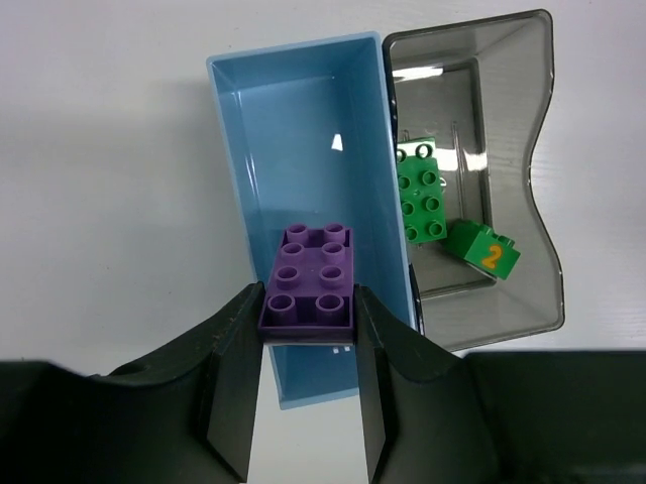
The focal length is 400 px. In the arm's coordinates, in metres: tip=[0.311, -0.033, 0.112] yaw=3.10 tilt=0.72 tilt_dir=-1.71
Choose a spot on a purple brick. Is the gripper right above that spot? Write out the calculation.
Purple brick: at (308, 299)
Spot straight below the gripper: (308, 291)
Gap right in the image: about -0.001 m
Gap up in the image: about 0.002 m
Image right, in the arm's axes = (cos(yaw), sin(yaw)) = (cos(3.10), sin(3.10)) = (-0.999, 0.042)
Image up, in the arm's axes = (-sin(yaw), cos(yaw)) = (-0.042, -0.999)
Move = gap right * image right + gap up * image up = -0.001 * (-0.999, 0.042) + 0.002 * (-0.042, -0.999) = (0.001, -0.002) m
New position = tip + move = (0.311, -0.033) + (0.001, -0.002) = (0.312, -0.035) m
Distance to move = sqrt(0.001^2 + (-0.002)^2) = 0.002 m
Lined up (within 0.02 m)? 0.002 < 0.02, so yes
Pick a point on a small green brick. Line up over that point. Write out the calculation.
Small green brick: at (418, 173)
Spot straight below the gripper: (308, 291)
Gap right in the image: about 0.071 m
Gap up in the image: about 0.045 m
Image right, in the arm's axes = (cos(yaw), sin(yaw)) = (cos(3.10), sin(3.10)) = (-0.999, 0.042)
Image up, in the arm's axes = (-sin(yaw), cos(yaw)) = (-0.042, -0.999)
Move = gap right * image right + gap up * image up = 0.071 * (-0.999, 0.042) + 0.045 * (-0.042, -0.999) = (-0.073, -0.042) m
New position = tip + move = (0.311, -0.033) + (-0.073, -0.042) = (0.238, -0.075) m
Distance to move = sqrt((-0.073)^2 + (-0.042)^2) = 0.084 m
Lined up to begin with (within 0.02 m)? 0.084 >= 0.02, so no
